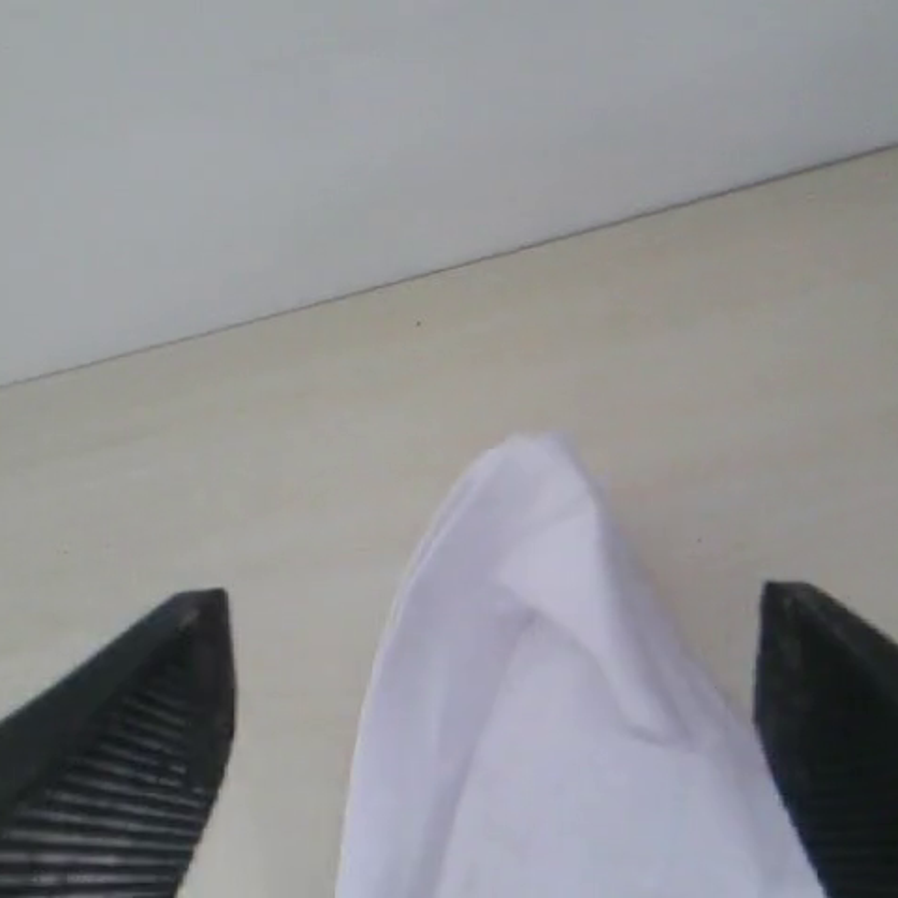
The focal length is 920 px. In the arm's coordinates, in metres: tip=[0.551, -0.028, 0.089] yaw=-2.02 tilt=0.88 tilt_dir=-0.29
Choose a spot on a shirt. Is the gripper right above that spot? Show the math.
Shirt: pixel (547, 711)
Going straight down, the gripper lands at: (583, 780)
Offset right in the image ≈ -0.008 m
Offset up in the image ≈ 0.016 m
Image right, in the arm's axes = (cos(yaw), sin(yaw)) = (cos(-2.02), sin(-2.02)) = (-0.434, -0.901)
Image up, in the arm's axes = (-sin(yaw), cos(yaw)) = (0.901, -0.434)
Move = offset right * image right + offset up * image up = -0.008 * (-0.434, -0.901) + 0.016 * (0.901, -0.434) = (0.018, 0.000) m
New position = tip + move = (0.551, -0.028) + (0.018, 0.000) = (0.569, -0.028) m
Length of the move = sqrt(0.018^2 + 0.000^2) = 0.018 m
Lined up (within 0.02 m)? 0.018 < 0.02, so yes
